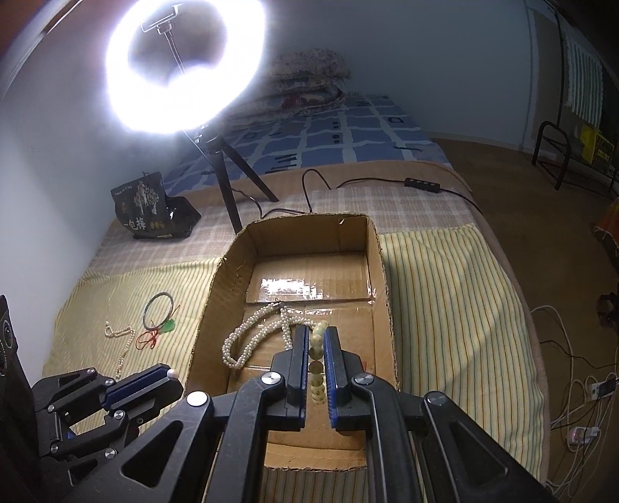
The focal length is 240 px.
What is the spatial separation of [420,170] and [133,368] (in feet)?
2.123

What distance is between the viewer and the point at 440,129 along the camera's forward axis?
125.4 cm

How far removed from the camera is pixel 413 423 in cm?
6.3

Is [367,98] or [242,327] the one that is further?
[367,98]

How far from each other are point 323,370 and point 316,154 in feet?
1.952

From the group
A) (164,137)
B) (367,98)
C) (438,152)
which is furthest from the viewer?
(367,98)

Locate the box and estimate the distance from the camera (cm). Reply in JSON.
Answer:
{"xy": [378, 268], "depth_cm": 23.9}

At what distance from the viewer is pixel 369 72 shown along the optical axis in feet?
3.421

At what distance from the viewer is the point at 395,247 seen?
1.017 feet

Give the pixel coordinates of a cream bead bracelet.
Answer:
(316,360)

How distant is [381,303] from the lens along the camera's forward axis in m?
0.218

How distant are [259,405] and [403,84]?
166.4cm

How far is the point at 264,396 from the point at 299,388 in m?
0.012

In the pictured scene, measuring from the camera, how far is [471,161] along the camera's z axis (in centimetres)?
107.7

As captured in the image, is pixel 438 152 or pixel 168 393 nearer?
pixel 168 393

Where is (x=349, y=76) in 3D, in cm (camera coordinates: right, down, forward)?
(16.4, -83.1, 76.6)

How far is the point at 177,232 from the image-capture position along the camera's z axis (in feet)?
1.380

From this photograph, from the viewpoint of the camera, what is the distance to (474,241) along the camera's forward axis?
283 millimetres

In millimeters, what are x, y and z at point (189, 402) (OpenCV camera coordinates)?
(-40, 43, 61)
